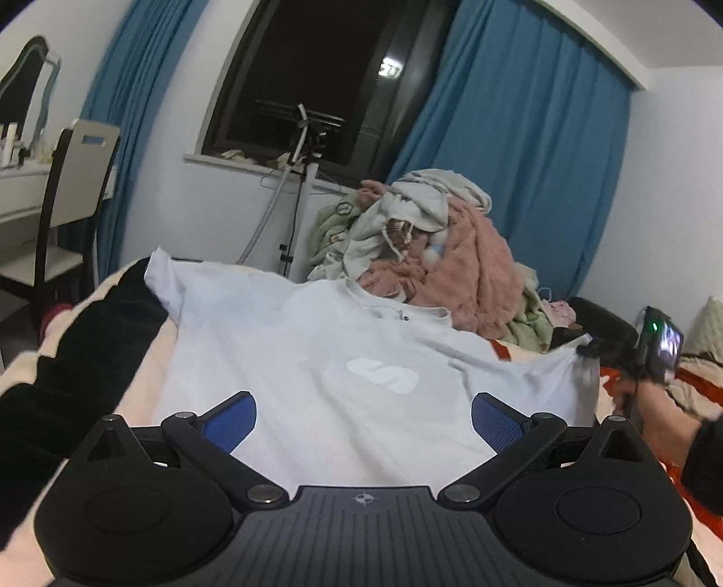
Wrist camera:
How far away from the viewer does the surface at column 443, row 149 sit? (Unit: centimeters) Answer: Its depth is about 153.1 cm.
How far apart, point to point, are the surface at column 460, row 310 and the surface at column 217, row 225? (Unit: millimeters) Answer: About 1224 mm.
